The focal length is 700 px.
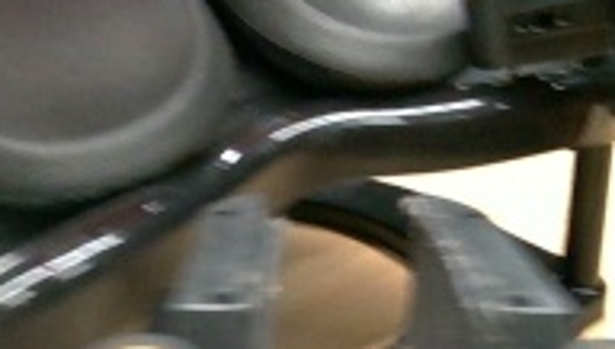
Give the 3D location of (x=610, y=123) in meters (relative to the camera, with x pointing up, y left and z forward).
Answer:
(0.016, -0.096, 0.226)

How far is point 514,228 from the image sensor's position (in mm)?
360

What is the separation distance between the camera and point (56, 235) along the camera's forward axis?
14.4cm

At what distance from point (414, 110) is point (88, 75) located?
0.09 m

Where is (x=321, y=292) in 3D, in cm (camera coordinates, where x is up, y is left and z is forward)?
(-5.5, -0.6, 31.9)

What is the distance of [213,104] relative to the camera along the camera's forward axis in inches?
6.86

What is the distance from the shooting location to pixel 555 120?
211 millimetres

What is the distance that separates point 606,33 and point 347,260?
19.6 cm

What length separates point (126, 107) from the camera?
0.17 m

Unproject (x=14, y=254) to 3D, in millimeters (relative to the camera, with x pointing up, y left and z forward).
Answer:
(-17, 61, 141)

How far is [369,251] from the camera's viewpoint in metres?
0.35

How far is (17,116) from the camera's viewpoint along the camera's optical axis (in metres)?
0.16

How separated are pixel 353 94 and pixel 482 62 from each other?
36 millimetres

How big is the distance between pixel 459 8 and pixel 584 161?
0.290 ft

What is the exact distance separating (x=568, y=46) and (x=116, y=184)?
0.12m

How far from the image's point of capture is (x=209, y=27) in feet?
0.61

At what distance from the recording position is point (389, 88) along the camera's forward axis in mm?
199

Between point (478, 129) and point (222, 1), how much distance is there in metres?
0.08
